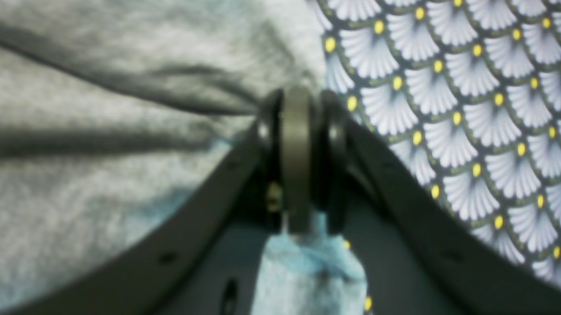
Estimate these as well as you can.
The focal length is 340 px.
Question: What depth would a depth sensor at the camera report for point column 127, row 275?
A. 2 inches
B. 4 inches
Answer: A

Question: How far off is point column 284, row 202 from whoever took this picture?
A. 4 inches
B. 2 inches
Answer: A

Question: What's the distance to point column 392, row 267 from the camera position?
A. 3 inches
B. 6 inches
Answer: A

